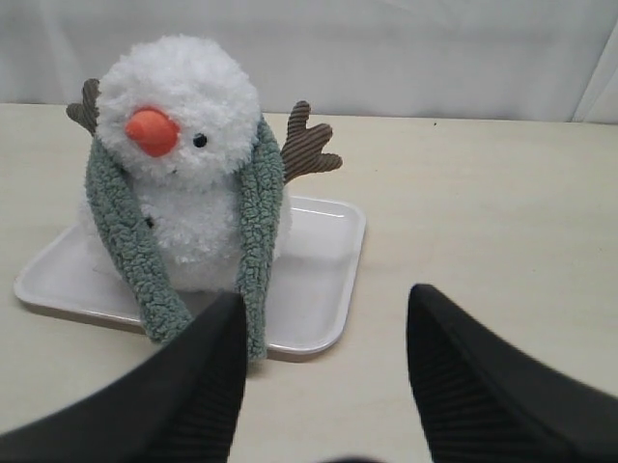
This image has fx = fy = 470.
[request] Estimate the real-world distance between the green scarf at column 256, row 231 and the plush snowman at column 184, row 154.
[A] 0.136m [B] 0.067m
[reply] B
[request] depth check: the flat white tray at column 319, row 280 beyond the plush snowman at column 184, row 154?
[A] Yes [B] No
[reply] A
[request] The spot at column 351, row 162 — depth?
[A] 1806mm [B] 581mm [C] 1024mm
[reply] B
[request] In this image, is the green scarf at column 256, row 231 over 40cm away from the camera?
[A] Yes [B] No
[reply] B
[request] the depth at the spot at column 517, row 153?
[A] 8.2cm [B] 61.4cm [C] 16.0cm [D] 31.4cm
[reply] B
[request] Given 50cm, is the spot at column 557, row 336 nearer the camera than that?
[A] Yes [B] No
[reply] A
